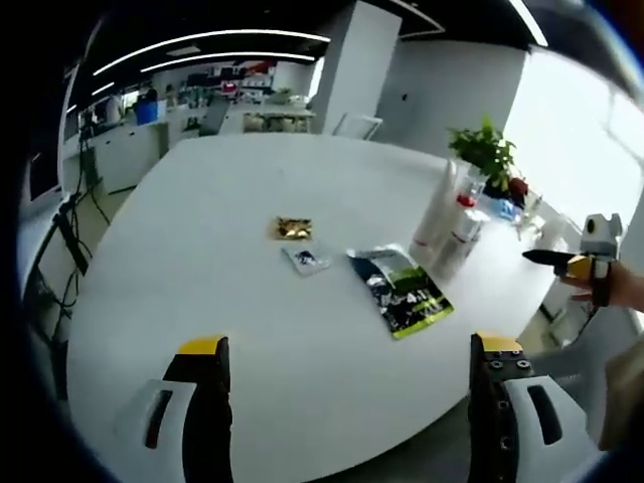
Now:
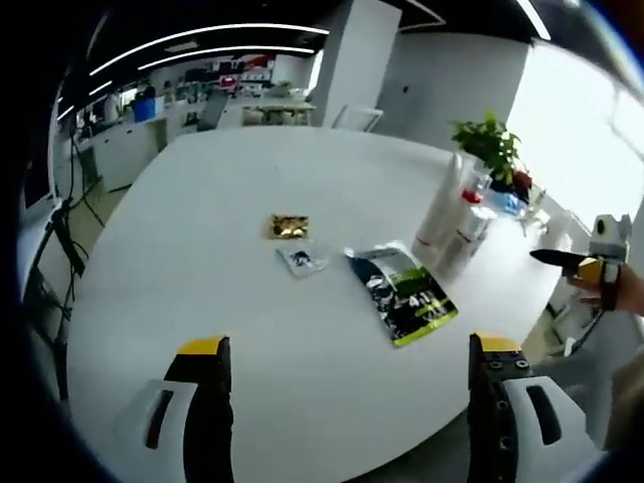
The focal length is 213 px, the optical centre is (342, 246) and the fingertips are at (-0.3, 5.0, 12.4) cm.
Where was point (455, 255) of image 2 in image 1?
[450, 255]
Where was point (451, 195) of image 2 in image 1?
[446, 199]
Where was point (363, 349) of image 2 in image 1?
[363, 345]
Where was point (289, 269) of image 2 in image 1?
[294, 267]
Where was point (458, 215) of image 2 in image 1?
[452, 218]
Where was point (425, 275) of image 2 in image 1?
[421, 274]
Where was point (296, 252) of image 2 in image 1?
[300, 252]
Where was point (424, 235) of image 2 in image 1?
[420, 237]
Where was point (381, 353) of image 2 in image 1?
[380, 347]
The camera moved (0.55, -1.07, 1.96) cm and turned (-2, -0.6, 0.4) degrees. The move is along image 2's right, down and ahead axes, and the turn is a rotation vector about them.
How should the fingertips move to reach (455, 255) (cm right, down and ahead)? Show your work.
Same point in image 1: (450, 255)
Lens distortion: small
With the camera's turn undone = (450, 255) rotated by (2, 0.6, -0.4) degrees = (453, 247)
Disparity in y = 247 − 255 = -8 px, too small to triangulate
Depth by eye ≈ 28.8 cm
Right of the camera ≈ 16.8 cm
Down from the camera ≈ 1.2 cm
Offset = (right, down, depth) − fingertips = (16.8, 1.2, 28.8) − (-0.3, 5.0, 12.4) = (17.1, -3.8, 16.4) cm
Would the fingertips close on that exact spot? no
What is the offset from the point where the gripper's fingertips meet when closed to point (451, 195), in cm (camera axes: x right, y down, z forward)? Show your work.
Same point in image 1: (446, 199)
Lens distortion: too large to triangulate
Depth by eye ≈ 26.4 cm
Right of the camera ≈ 15.1 cm
Down from the camera ≈ -7.1 cm
Offset = (right, down, depth) − fingertips = (15.1, -7.1, 26.4) − (-0.3, 5.0, 12.4) = (15.4, -12.1, 14.0) cm
Would the fingertips close on that exact spot? no
